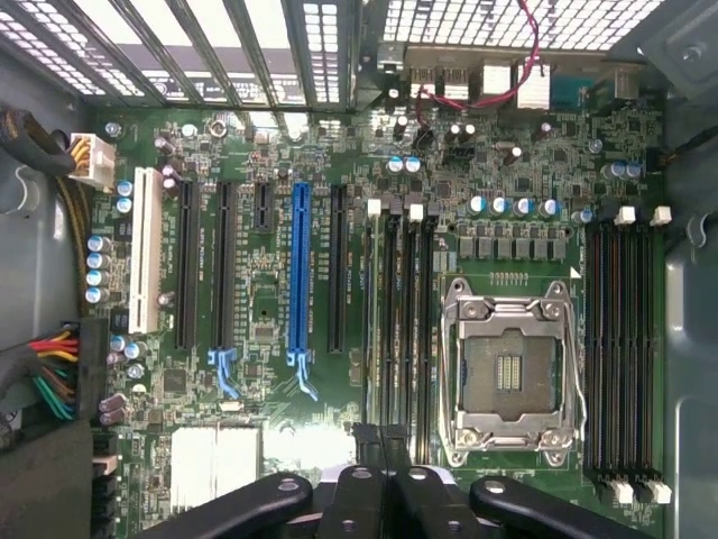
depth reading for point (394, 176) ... 24.7 centimeters.
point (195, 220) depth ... 23.9 centimeters.
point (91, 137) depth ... 21.9 centimeters.
